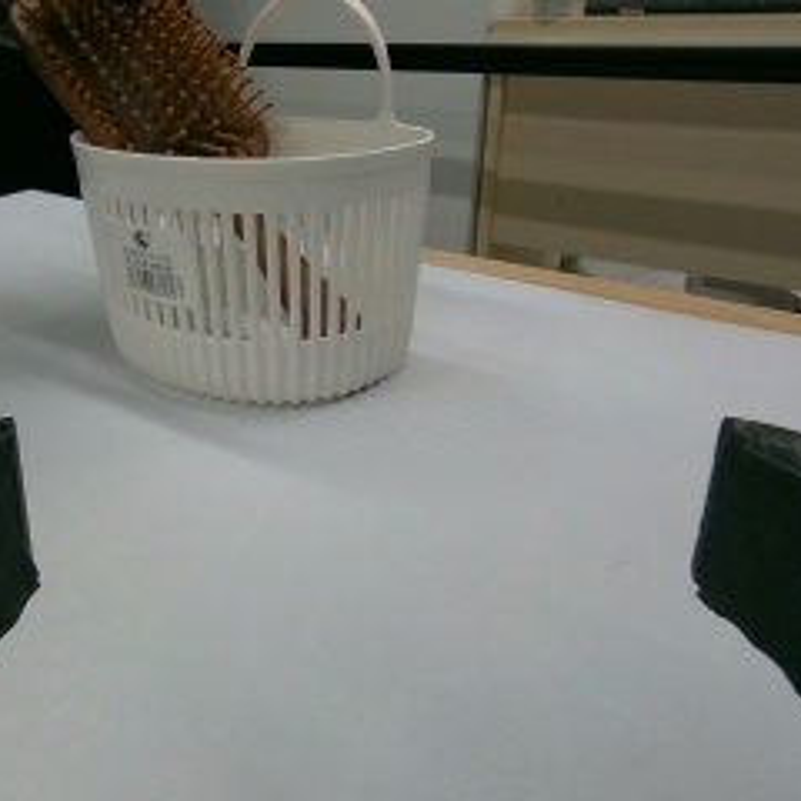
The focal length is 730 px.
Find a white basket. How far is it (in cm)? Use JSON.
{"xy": [308, 211], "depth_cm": 26.4}
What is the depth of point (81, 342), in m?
0.370
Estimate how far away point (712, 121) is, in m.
1.197
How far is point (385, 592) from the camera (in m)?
0.208
